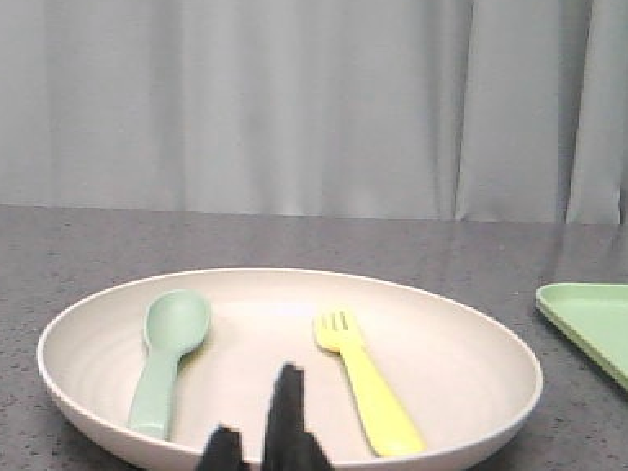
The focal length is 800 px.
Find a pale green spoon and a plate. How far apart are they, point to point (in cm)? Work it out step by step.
Pale green spoon: pixel (177, 321), depth ≈ 42.6 cm
Plate: pixel (460, 370), depth ≈ 40.1 cm
Offset across the image ≈ 14.6 cm
Depth offset = 42.6 - 40.1 = 2.5 cm
Straight-line distance = sqrt(offset across the image^2 + depth offset^2) = sqrt(14.6^2 + 2.5^2) = 14.8 cm
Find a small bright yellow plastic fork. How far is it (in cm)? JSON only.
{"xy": [391, 432], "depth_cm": 32.8}
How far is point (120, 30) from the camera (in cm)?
70.8
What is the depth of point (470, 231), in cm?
73.2
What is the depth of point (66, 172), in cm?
74.7
